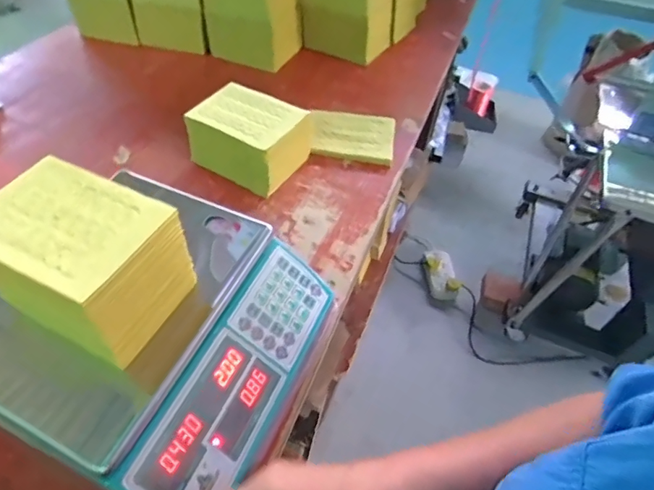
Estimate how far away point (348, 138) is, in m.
0.817
